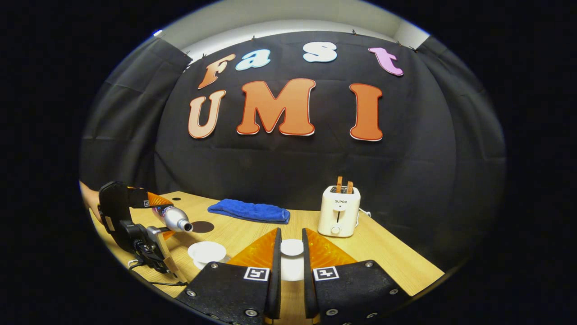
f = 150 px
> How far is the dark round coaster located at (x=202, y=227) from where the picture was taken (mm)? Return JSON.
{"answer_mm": 412}
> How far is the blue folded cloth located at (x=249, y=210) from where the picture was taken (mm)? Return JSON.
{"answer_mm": 579}
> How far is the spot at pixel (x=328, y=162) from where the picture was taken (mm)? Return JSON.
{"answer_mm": 589}
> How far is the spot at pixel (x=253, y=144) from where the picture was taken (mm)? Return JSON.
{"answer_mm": 664}
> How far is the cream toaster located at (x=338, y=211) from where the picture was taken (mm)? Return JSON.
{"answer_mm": 383}
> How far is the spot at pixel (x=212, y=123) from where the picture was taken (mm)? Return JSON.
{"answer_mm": 707}
